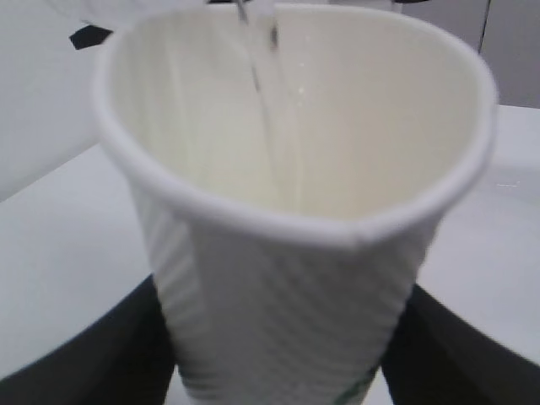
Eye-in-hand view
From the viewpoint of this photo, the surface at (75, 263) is 0.354 meters away.
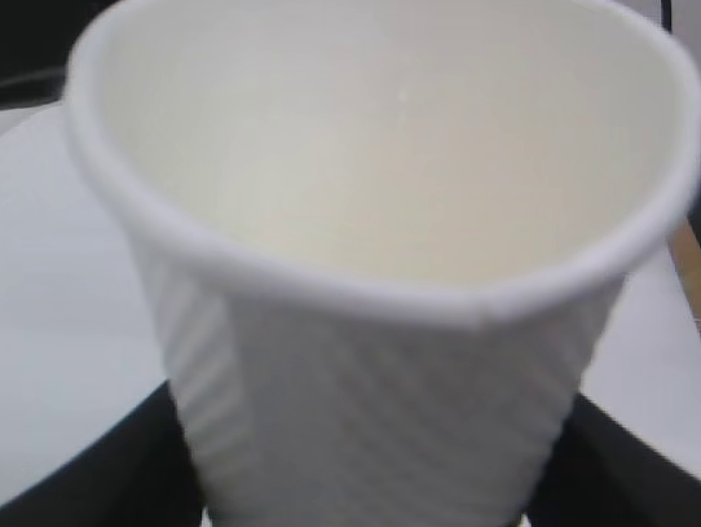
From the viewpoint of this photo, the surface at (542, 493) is 0.106 meters away.
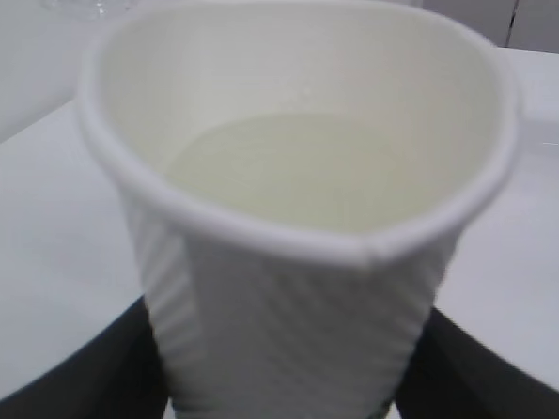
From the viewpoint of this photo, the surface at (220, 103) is 0.123 meters away.
